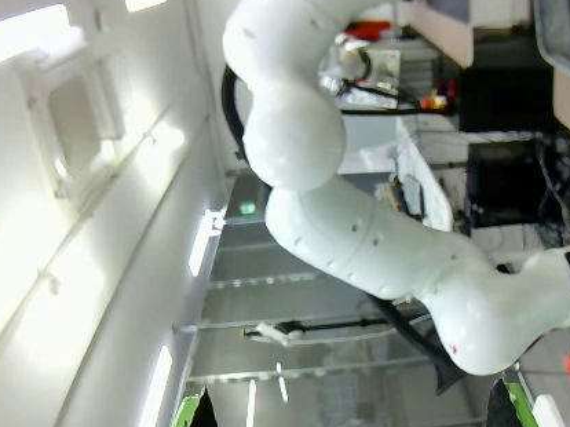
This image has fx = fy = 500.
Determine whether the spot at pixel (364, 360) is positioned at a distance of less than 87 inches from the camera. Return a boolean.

false

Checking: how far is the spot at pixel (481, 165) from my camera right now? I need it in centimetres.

Roughly 253.6 centimetres.

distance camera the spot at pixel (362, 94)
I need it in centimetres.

Its depth is about 210.9 centimetres.

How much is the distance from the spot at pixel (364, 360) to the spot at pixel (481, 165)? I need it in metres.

Approximately 1.680 metres.

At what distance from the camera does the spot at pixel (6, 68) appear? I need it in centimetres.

It's about 207.1 centimetres away.

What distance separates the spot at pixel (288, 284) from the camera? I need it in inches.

Maybe 167.7 inches.

